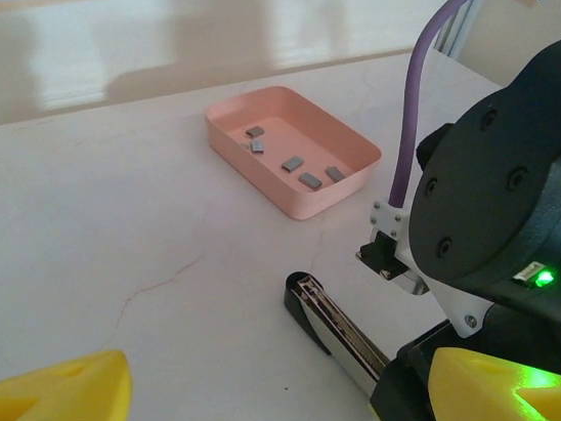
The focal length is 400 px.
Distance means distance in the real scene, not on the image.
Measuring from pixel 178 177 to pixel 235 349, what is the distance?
0.680 ft

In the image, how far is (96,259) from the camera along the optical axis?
0.345m

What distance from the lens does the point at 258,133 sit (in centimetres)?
50.4

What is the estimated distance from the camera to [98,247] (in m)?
0.354

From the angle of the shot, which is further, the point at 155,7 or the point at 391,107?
the point at 391,107

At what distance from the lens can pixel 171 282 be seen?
33.9 cm

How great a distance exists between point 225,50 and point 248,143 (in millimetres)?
177

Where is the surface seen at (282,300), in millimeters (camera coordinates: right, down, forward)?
(1, 76, 340)

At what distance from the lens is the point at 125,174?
426 millimetres

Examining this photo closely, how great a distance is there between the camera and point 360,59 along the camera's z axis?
74.1 cm

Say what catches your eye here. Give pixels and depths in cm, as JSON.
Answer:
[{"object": "staples", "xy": [293, 164], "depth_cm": 46.7}, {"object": "pink tray", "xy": [249, 170], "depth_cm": 42.8}]

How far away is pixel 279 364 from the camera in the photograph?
299mm

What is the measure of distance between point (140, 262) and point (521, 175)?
315 millimetres

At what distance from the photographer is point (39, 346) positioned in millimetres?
283

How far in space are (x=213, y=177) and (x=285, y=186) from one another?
0.095 m

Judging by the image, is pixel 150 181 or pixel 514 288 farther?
pixel 150 181

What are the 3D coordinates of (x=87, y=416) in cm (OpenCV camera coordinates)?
(-3.6, 3.9, 7.3)

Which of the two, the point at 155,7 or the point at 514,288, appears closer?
the point at 514,288
